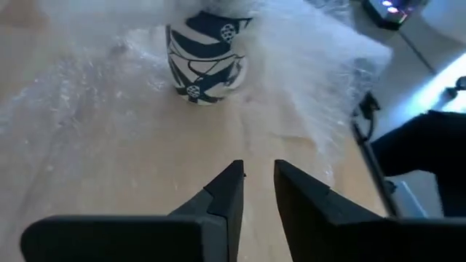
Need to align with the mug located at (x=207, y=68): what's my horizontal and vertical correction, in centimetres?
3.3 cm to the left / 4.0 cm up
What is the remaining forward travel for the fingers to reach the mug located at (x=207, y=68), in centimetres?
10.2 cm
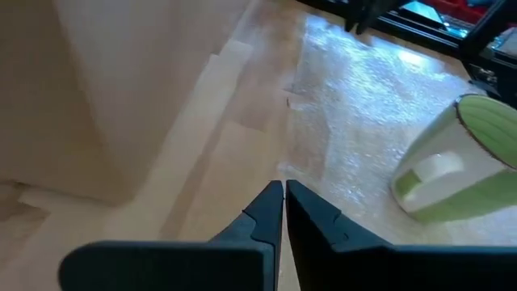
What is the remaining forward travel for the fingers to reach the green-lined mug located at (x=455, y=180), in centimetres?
7.8 cm
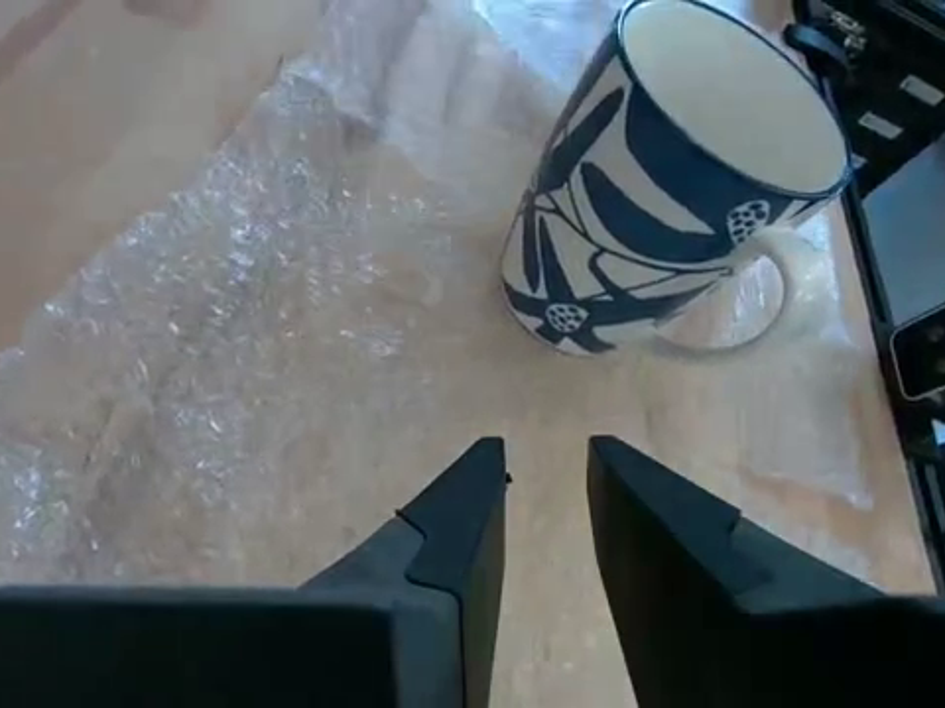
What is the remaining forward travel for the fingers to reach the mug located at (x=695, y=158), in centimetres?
7.0 cm
